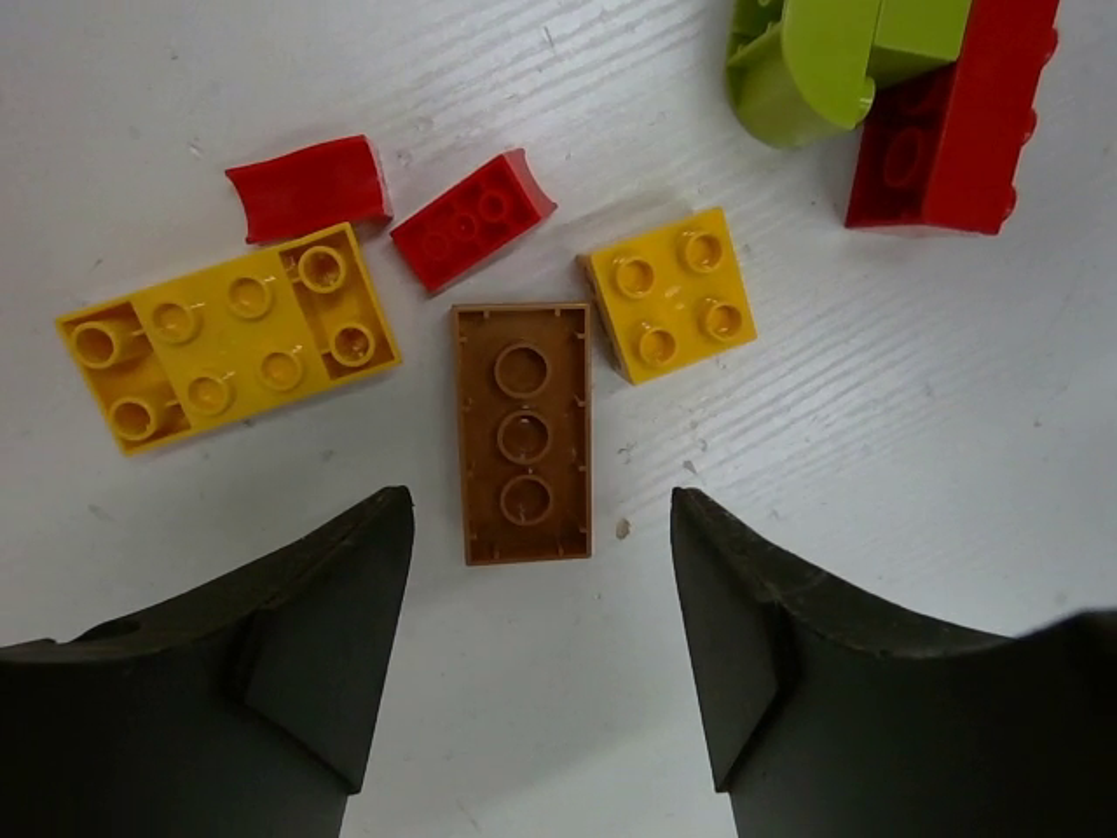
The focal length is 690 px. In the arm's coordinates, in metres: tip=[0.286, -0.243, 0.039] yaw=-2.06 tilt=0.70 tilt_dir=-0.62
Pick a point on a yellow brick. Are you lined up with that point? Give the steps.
Yellow brick: at (669, 287)
Where the gripper would land if lowered straight down: (531, 482)
Gap right in the picture ≈ 0.030 m
Gap up in the picture ≈ 0.046 m
Picture right, in the arm's axes = (cos(yaw), sin(yaw)) = (cos(-2.06), sin(-2.06)) = (-0.470, -0.883)
Picture up, in the arm's axes = (-sin(yaw), cos(yaw)) = (0.883, -0.470)
Move = gap right × picture right + gap up × picture up = 0.030 × (-0.470, -0.883) + 0.046 × (0.883, -0.470) = (0.027, -0.048) m
Goal = tip + move = (0.286, -0.243) + (0.027, -0.048) = (0.313, -0.291) m
Distance to move = √(0.027² + (-0.048)²) = 0.055 m
Lined up (within 0.02 m)? 0.055 ≥ 0.02, so no
